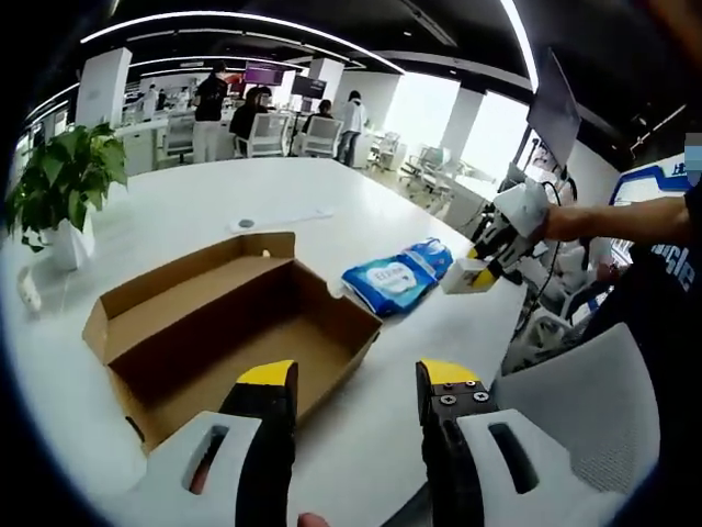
1. When you look at this picture and think about how far things are from the camera, which would you say is nearer, the spot at pixel (x=174, y=204) or the open shoe box near (x=236, y=318)?
open shoe box near (x=236, y=318)
2. From the camera's point of view, is the spot at pixel (x=465, y=132) more than 300 in away?
no
3. At what distance from the camera does the spot at pixel (x=330, y=115) appear in inches? No need to be exact. Number only.
110
